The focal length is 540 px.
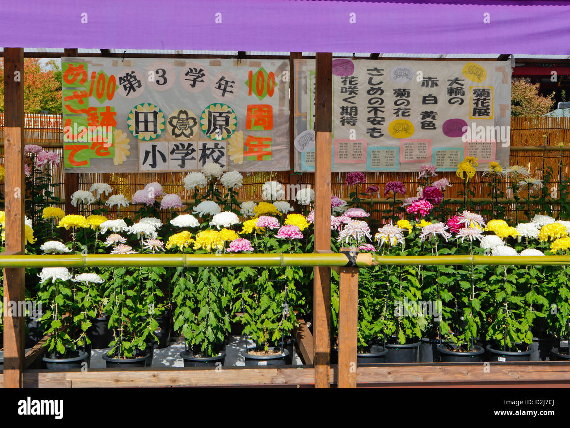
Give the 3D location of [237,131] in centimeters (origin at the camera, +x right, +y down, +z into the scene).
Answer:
(-56, -96, 633)

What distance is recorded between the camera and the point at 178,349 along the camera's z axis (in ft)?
15.7

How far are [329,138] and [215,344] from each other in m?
1.75

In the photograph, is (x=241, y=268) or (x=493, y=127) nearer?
(x=241, y=268)

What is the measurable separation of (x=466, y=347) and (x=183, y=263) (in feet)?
7.87

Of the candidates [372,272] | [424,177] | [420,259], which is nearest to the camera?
[420,259]

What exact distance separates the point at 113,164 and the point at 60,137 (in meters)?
0.69

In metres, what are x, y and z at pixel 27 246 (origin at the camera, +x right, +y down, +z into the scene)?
(-2.08, 0.26, 4.37)

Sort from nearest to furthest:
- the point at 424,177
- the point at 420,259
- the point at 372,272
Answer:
the point at 420,259
the point at 372,272
the point at 424,177

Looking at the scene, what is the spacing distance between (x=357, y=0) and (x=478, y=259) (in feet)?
5.60

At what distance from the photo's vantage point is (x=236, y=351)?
15.5 ft

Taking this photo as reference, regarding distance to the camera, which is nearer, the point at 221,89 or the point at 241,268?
the point at 241,268

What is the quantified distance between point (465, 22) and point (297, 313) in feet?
8.95

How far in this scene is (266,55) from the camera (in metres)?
6.35

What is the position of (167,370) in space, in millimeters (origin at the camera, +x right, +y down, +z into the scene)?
(-776, 1035, 3584)

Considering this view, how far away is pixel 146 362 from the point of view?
13.3 ft

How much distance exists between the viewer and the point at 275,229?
15.3ft

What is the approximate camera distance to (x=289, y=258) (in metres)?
3.11

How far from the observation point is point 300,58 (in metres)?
6.25

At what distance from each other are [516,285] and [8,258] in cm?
357

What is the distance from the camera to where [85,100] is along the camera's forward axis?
6165mm

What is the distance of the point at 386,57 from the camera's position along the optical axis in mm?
6482

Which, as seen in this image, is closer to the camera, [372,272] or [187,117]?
[372,272]
